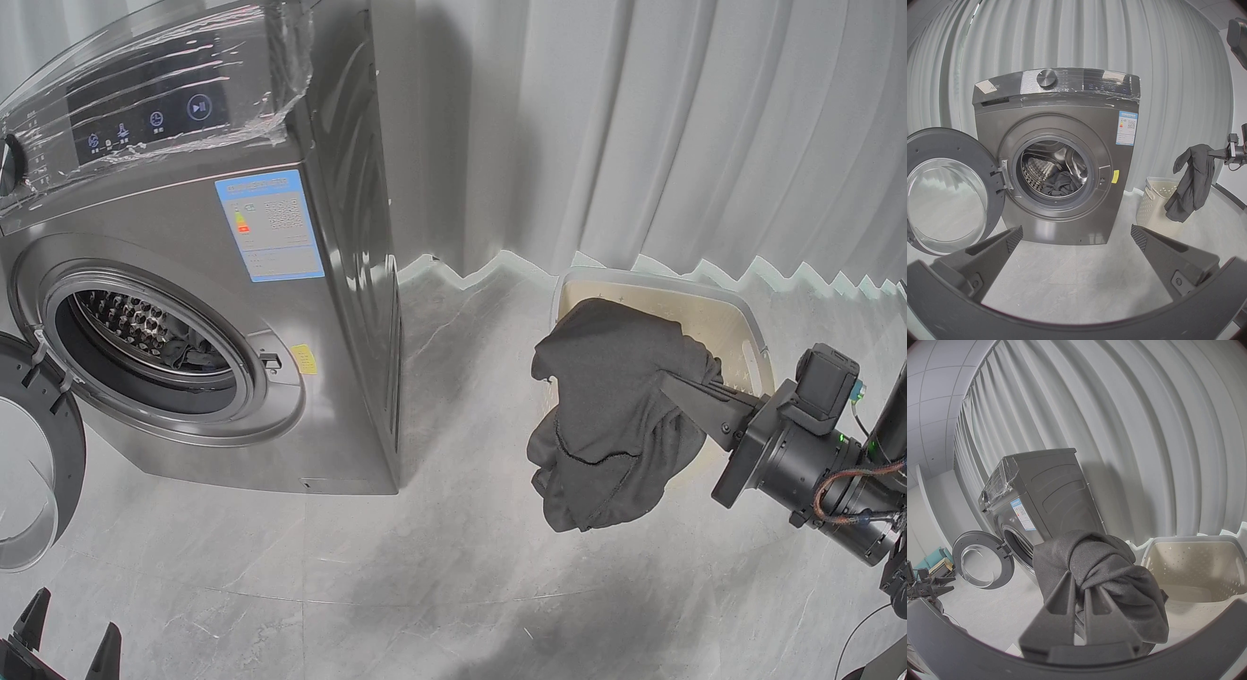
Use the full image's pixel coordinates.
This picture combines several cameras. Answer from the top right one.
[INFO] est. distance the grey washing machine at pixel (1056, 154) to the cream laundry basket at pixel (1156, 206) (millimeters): 664
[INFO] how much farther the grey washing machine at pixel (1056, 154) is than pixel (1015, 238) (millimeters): 611
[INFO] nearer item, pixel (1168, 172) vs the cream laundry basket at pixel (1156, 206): cream laundry basket at pixel (1156, 206)
